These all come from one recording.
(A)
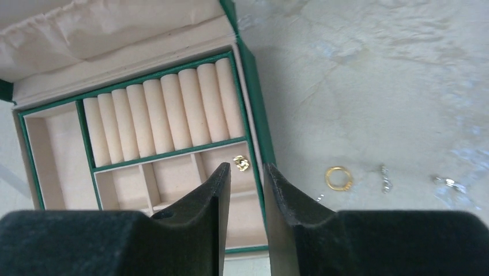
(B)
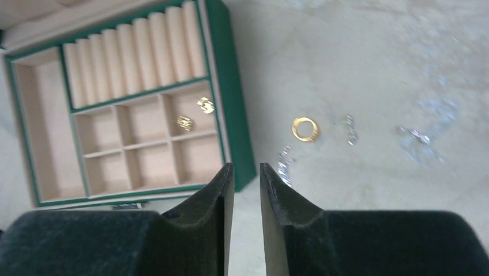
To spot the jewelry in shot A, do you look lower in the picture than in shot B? yes
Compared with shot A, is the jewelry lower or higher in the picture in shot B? higher
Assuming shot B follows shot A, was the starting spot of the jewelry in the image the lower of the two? yes
